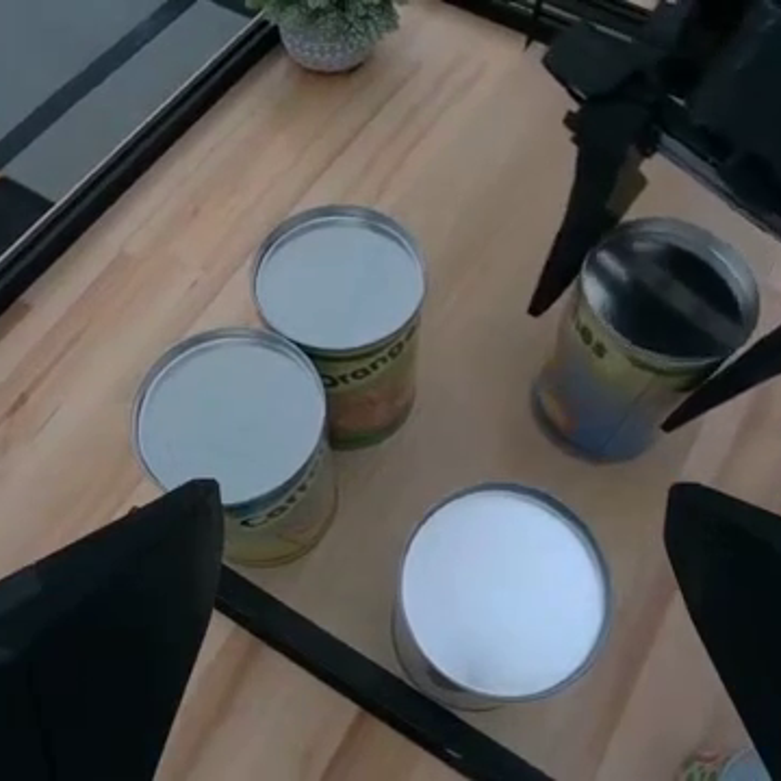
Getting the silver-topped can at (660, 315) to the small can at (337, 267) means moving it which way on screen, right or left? left
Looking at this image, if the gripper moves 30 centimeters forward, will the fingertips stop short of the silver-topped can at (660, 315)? no
